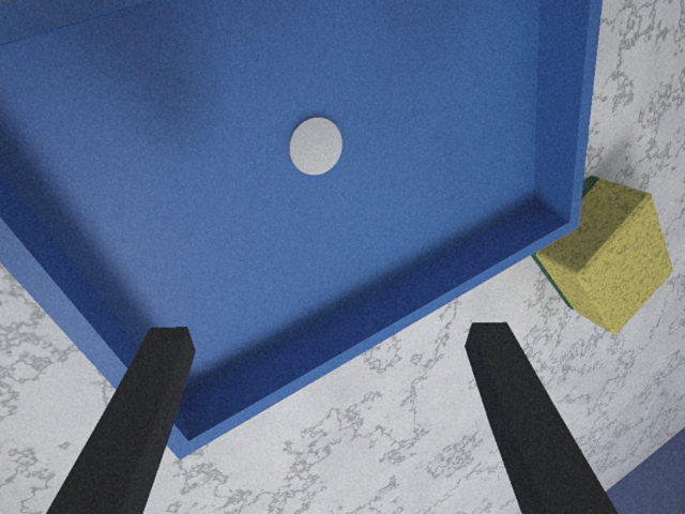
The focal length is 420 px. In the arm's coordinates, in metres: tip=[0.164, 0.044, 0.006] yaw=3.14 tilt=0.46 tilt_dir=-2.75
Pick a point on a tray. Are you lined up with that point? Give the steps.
Tray: at (219, 202)
Going straight down, the gripper lands at: (246, 221)
Gap right in the image ≈ -0.010 m
Gap up in the image ≈ 0.009 m
Image right, in the arm's axes = (cos(yaw), sin(yaw)) = (cos(3.14), sin(3.14)) = (-1.000, 0.002)
Image up, in the arm's axes = (-sin(yaw), cos(yaw)) = (-0.002, -1.000)
Move = gap right × image right + gap up × image up = -0.010 × (-1.000, 0.002) + 0.009 × (-0.002, -1.000) = (0.010, -0.009) m
Target = tip + move = (0.164, 0.044) + (0.010, -0.009) = (0.174, 0.035) m
Length of the move = √(0.010² + (-0.009)²) = 0.013 m
Lined up (within 0.02 m)? 0.013 < 0.02, so yes
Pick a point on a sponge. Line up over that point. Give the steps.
Sponge: at (608, 255)
Going straight down, the gripper lands at: (246, 221)
Gap right in the image ≈ 0.191 m
Gap up in the image ≈ -0.045 m
Image right, in the arm's axes = (cos(yaw), sin(yaw)) = (cos(3.14), sin(3.14)) = (-1.000, 0.002)
Image up, in the arm's axes = (-sin(yaw), cos(yaw)) = (-0.002, -1.000)
Move = gap right × image right + gap up × image up = 0.191 × (-1.000, 0.002) + (-0.045) × (-0.002, -1.000) = (-0.191, 0.045) m
Target = tip + move = (0.164, 0.044) + (-0.191, 0.045) = (-0.027, 0.089) m
Length of the move = √((-0.191)² + 0.045²) = 0.196 m
Lined up before moving (within 0.02 m)? 0.196 ≥ 0.02, so no
